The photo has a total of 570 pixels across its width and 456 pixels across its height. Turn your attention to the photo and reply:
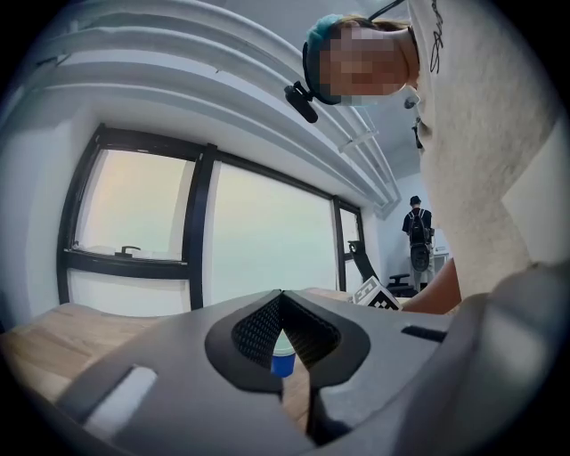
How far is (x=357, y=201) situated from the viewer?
2.115 m

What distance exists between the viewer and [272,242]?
46.42 inches

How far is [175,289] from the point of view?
2.152 feet

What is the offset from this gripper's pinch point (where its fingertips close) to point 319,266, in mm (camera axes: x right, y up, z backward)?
(409, -428, -1399)

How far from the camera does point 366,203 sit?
85.42 inches

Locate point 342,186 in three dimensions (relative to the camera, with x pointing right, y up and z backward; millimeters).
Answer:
(743, 491, -1590)

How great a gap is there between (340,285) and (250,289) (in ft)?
4.119

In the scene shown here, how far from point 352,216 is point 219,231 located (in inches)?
85.45

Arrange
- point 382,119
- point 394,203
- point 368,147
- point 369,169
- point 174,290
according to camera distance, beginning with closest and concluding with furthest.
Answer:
point 174,290 < point 368,147 < point 369,169 < point 382,119 < point 394,203

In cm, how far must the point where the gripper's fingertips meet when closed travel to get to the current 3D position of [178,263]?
86.3

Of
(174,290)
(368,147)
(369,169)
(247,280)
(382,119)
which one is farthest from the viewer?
(382,119)

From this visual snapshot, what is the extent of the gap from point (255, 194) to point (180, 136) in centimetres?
74.9

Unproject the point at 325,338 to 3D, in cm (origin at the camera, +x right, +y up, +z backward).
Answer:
(2.4, -6.5, -6.2)

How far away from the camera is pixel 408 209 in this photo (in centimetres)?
238.4

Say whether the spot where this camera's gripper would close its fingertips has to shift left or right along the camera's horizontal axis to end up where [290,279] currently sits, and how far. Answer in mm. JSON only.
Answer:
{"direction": "right", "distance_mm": 62}

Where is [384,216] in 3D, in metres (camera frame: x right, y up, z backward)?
(2.415, 0.206, -2.803)

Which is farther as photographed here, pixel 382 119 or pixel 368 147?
pixel 382 119

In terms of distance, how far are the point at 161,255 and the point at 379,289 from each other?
1.028 m

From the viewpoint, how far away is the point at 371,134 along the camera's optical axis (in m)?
0.950

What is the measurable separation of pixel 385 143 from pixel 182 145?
12.285 ft

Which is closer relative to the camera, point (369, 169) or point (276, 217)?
point (276, 217)

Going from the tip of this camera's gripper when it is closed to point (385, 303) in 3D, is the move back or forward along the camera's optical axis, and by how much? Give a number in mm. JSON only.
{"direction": "forward", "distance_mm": 62}

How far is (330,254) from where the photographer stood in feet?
5.559

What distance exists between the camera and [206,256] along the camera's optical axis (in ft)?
2.739

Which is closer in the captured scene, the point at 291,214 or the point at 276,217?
the point at 276,217

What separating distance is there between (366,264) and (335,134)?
1.360 m

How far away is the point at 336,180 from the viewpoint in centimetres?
144.9
